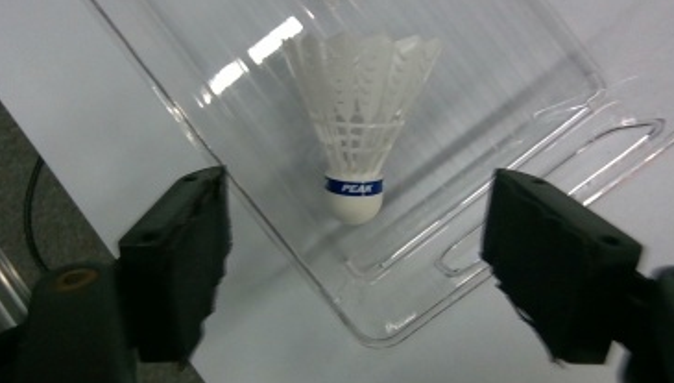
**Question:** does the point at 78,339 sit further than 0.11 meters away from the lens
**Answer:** no

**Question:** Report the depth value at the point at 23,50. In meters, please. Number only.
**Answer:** 0.197

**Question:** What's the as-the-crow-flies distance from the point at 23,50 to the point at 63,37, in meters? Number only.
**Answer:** 0.023

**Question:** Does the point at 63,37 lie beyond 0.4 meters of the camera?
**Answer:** no

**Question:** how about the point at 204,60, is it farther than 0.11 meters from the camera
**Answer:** yes

